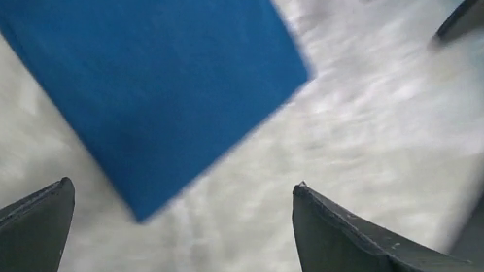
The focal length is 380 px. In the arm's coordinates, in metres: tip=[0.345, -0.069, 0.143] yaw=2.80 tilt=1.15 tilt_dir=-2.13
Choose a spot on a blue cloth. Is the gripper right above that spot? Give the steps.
Blue cloth: pixel (141, 17)
Where the gripper would land: (108, 208)
Offset right in the image ≈ 0.014 m
Offset up in the image ≈ 0.147 m
Image right, in the arm's axes = (cos(yaw), sin(yaw)) = (cos(2.80), sin(2.80)) = (-0.942, 0.335)
Image up, in the arm's axes = (-sin(yaw), cos(yaw)) = (-0.335, -0.942)
Move = offset right × image right + offset up × image up = 0.014 × (-0.942, 0.335) + 0.147 × (-0.335, -0.942) = (-0.062, -0.134) m
Target = tip + move = (0.345, -0.069) + (-0.062, -0.134) = (0.283, -0.203) m
Length of the move = √((-0.062)² + (-0.134)²) = 0.148 m
Lined up (within 0.02 m)? 0.148 ≥ 0.02, so no
